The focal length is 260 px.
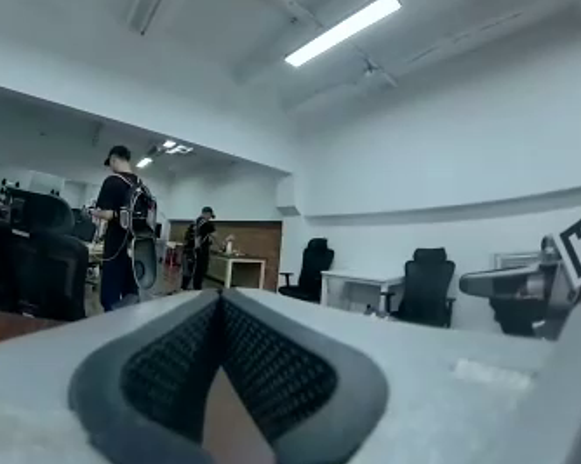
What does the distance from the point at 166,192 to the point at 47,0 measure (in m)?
3.99

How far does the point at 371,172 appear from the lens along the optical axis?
3.24m

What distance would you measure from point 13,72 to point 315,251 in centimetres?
414.8

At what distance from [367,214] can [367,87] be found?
5.218 feet

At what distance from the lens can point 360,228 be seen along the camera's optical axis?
344.5 cm

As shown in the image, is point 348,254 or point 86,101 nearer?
point 86,101

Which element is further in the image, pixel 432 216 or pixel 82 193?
pixel 82 193

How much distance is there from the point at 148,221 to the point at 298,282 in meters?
2.44

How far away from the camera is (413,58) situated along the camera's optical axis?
2476mm

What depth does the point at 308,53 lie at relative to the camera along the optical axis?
212.4cm

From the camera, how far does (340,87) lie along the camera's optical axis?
313.6cm

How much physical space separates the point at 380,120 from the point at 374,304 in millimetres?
2181

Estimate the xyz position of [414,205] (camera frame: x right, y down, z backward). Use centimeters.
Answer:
(135.2, -23.2, -290.5)

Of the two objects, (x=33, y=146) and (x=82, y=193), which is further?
(x=82, y=193)

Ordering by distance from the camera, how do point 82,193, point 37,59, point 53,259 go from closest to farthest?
point 53,259
point 37,59
point 82,193

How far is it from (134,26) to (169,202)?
365.5cm

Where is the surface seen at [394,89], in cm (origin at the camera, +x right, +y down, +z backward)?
(135.8, -163.8, -295.0)

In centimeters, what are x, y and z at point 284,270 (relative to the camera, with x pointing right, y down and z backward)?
(-8.3, 57.2, -410.2)

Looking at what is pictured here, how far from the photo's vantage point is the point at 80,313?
2.804ft

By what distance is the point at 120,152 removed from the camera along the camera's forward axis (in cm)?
184.6

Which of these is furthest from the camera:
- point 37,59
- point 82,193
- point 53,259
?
point 82,193

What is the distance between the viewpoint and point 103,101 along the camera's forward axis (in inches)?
76.64

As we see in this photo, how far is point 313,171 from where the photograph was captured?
150.49 inches
